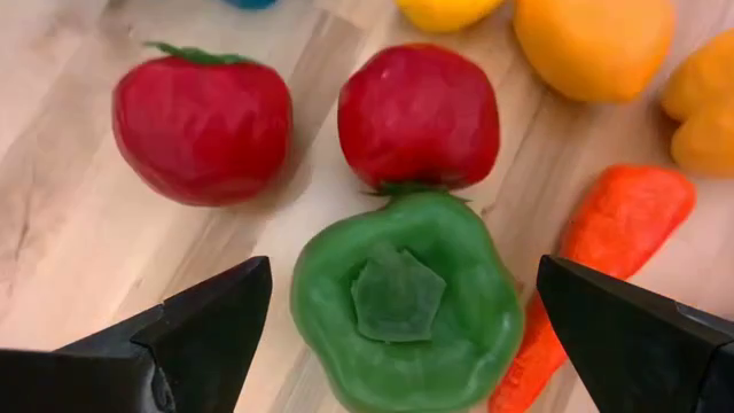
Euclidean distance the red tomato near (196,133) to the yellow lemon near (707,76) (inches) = 8
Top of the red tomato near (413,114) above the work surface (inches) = 2
